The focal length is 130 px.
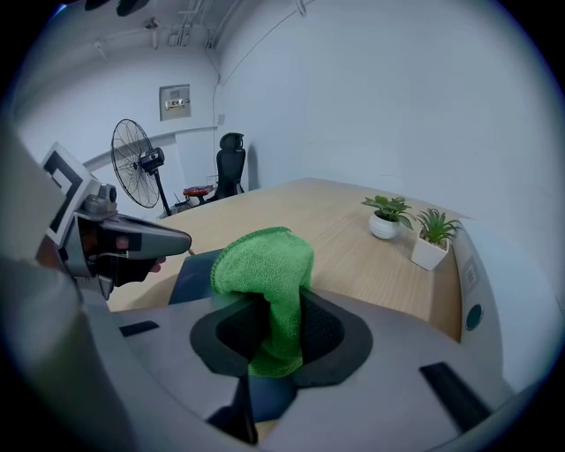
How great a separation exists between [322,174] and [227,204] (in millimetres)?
646

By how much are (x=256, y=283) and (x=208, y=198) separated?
1644 mm

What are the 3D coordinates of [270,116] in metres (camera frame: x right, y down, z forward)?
(-0.108, -0.924, 1.003)

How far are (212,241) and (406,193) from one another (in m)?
0.781

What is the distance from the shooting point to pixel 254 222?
327mm

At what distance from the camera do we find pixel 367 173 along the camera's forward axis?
2.005 ft

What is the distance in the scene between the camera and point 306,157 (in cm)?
88.8

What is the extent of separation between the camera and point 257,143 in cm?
128.5

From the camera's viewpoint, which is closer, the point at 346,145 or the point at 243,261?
the point at 243,261

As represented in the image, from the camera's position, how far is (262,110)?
1043 mm

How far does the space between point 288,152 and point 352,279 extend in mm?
1057

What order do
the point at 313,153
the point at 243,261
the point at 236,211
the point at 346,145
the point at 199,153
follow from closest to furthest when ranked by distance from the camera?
the point at 243,261
the point at 236,211
the point at 346,145
the point at 313,153
the point at 199,153

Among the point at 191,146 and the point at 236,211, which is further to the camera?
the point at 191,146

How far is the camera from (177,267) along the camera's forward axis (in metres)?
0.196

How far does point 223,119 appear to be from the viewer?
172.1cm

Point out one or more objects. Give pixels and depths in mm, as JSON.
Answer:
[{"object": "cloth", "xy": [266, 266], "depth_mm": 89}, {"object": "notebook", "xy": [190, 269], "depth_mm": 169}]

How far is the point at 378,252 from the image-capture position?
0.644ft

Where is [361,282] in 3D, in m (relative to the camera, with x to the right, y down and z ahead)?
(0.103, 0.080, 0.152)
